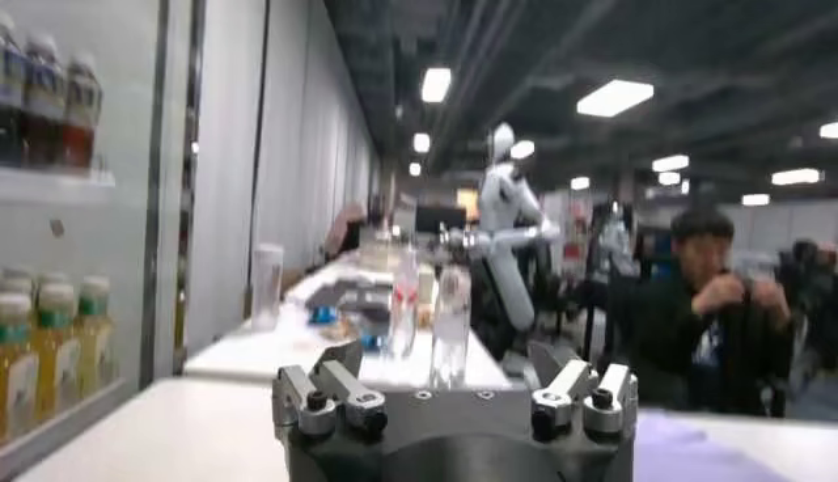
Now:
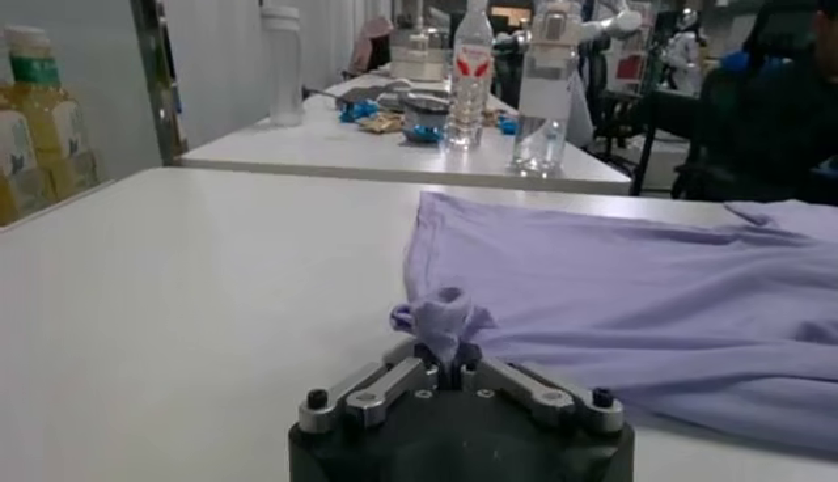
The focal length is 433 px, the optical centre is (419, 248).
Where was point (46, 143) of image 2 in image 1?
[86, 358]
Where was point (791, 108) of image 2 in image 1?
[669, 309]
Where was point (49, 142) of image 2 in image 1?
[88, 357]
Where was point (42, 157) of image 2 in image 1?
[81, 369]
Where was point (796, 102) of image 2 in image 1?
[672, 305]
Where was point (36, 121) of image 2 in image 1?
[85, 343]
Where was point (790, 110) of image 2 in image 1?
[669, 311]
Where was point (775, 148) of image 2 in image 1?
[665, 341]
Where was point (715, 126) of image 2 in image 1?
[620, 320]
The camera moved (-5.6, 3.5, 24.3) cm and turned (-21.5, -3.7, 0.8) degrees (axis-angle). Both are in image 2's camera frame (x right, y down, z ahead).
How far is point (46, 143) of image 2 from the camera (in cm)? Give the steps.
Match in image 1: (86, 358)
Lens distortion: small
Corrected for the turn = (86, 358) rotated by (21.5, 3.7, -0.8) degrees = (136, 196)
Disparity in x = 136 - 46 = 90 px
Pixels from centre = 136 - 419 = -283 px
Depth = (focal length * move right - pixels from centre * move ahead) / disparity = (433 * (-5.6) - (-283) * 24.3) / 90 = (-2424.8 - (-6876.9)) / 90 = 4452.1 / 90 = 49.5 cm
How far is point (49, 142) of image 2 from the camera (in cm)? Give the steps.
Match in image 1: (88, 357)
Lens distortion: small
Corrected for the turn = (88, 357) rotated by (21.5, 3.7, -0.8) degrees = (138, 195)
Disparity in x = 138 - 49 = 89 px
Pixels from centre = 138 - 419 = -281 px
Depth = (focal length * move right - pixels from centre * move ahead) / disparity = (433 * (-5.6) - (-281) * 24.3) / 89 = (-2424.8 - (-6828.3)) / 89 = 4403.5 / 89 = 49.5 cm
